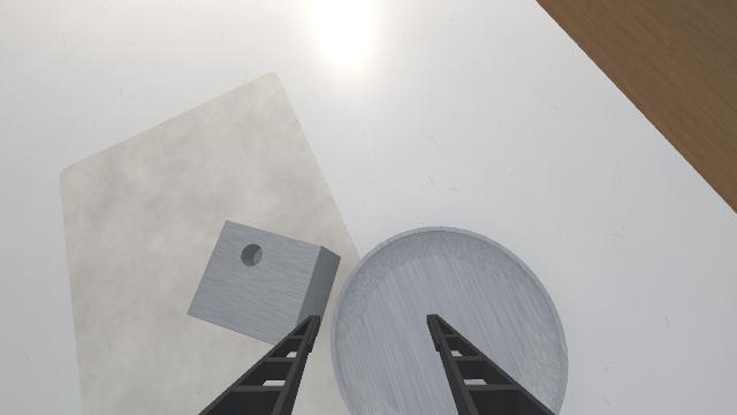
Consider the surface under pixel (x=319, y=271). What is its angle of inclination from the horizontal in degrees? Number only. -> 89
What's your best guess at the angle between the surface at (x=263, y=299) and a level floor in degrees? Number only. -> 0
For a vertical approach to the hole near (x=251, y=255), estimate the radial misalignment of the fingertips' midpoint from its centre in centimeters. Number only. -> 10.3
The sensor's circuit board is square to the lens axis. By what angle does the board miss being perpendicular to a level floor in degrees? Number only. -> 72
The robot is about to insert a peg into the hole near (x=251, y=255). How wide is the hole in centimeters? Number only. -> 1.7
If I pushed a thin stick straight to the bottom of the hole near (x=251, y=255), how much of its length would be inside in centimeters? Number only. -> 1.9
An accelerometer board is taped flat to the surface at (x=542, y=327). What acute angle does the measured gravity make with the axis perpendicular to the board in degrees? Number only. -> 29
